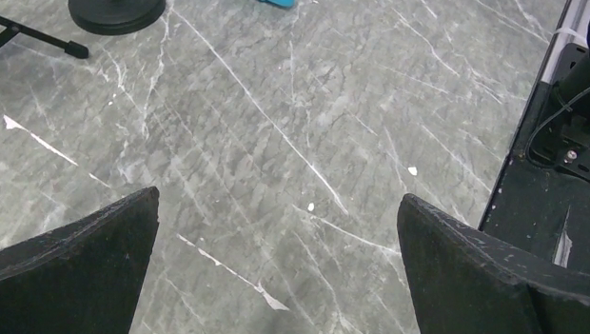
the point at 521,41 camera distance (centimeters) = 51
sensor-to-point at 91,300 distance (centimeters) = 10
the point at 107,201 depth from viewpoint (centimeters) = 35
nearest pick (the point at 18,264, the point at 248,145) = point at 18,264
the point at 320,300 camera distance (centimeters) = 32
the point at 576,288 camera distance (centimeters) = 7
